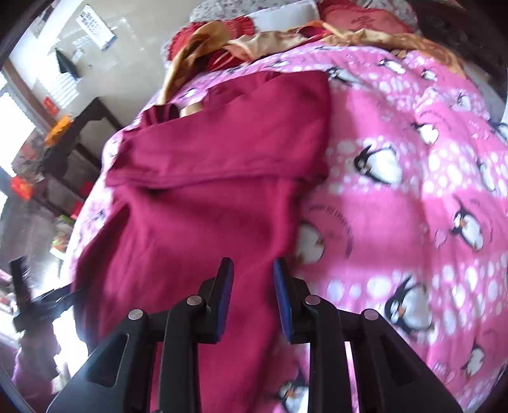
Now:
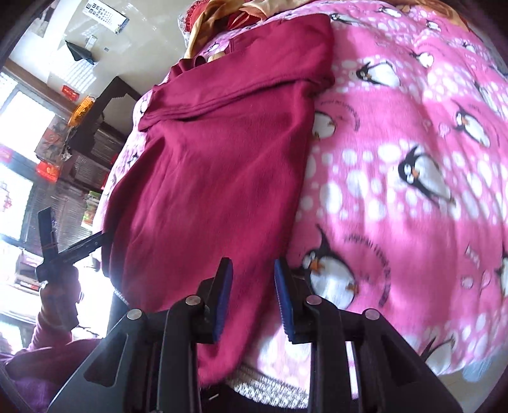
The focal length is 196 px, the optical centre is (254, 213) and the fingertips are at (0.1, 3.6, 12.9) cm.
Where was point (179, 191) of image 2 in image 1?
[148, 285]
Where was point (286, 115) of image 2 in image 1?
[267, 224]
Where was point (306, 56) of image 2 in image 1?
[298, 137]
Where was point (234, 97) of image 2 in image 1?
[207, 179]
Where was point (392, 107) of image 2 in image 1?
[392, 221]
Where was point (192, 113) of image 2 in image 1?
[160, 185]
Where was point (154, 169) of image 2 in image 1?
[120, 241]
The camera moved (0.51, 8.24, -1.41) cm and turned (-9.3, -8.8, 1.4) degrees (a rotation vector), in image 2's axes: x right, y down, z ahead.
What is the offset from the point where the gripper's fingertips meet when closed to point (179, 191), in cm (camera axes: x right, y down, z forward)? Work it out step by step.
Same point in image 1: (148, 285)
Lens distortion: too large to triangulate
Depth ≈ 22.8 cm
Right of the camera ≈ -9.3 cm
Down from the camera ≈ -2.7 cm
From the fingertips = (right, down, depth) − fingertips = (-9.3, -2.7, 22.8) − (0.1, 3.6, 12.9) = (-9.4, -6.3, 9.9) cm
Would closing now pinch that exact spot? no
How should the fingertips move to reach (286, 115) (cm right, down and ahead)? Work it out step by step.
Same point in image 1: (267, 224)
Lens distortion: too large to triangulate
Depth ≈ 17.6 cm
Right of the camera ≈ 3.2 cm
Down from the camera ≈ -9.8 cm
From the fingertips = (right, down, depth) − fingertips = (3.2, -9.8, 17.6) − (0.1, 3.6, 12.9) = (3.1, -13.4, 4.7) cm
Would closing now pinch that exact spot? no
